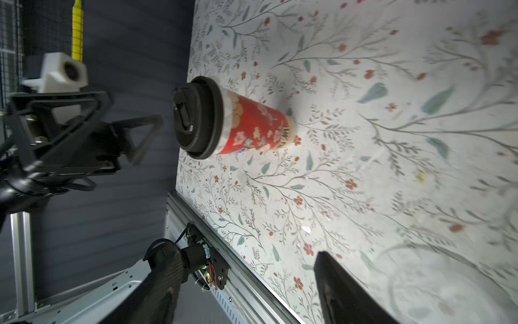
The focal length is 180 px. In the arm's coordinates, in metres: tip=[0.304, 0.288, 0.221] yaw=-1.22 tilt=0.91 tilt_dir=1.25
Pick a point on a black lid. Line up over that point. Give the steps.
Black lid: at (198, 103)
Spot straight below the gripper: (363, 205)
Gap right in the picture ≈ -0.098 m
Gap up in the picture ≈ 0.106 m
Picture right, in the arm's axes = (cos(yaw), sin(yaw)) = (cos(-1.22), sin(-1.22)) = (0.344, -0.939)
Picture up, in the arm's axes = (-sin(yaw), cos(yaw)) = (0.939, 0.344)
Move = gap right × picture right + gap up × picture up = -0.098 × (0.344, -0.939) + 0.106 × (0.939, 0.344) = (0.066, 0.128) m
Target = tip + move = (0.304, 0.288) + (0.066, 0.128) = (0.370, 0.416) m
Distance to move = √(0.066² + 0.128²) = 0.144 m
Lined up before the move (within 0.02 m)? 0.144 ≥ 0.02, so no
